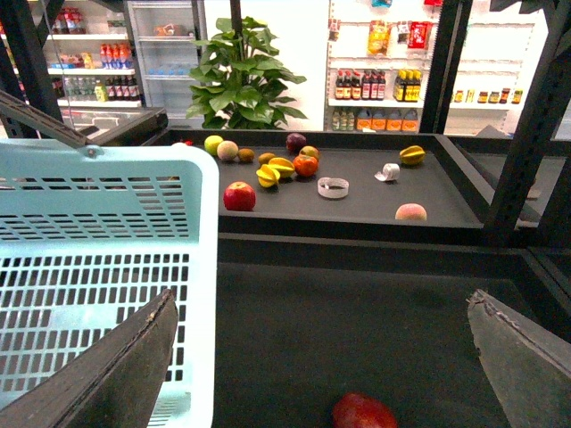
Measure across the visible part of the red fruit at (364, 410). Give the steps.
Physical span ≈ 8.0 cm
Edges: (333, 410), (390, 410)
Apparent span = 390 − 333 = 57 px
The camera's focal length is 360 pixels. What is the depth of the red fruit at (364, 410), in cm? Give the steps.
Depth = focal length × physical span ÷ apparent span = 360 × 8.0 ÷ 57 = 50.5 cm
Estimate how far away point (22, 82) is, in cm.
75.9
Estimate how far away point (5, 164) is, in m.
0.354
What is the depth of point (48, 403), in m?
0.062
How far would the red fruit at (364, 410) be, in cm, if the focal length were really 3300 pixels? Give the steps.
Depth = focal length × physical span ÷ apparent span = 3300 × 8.0 ÷ 57 = 463.2 cm
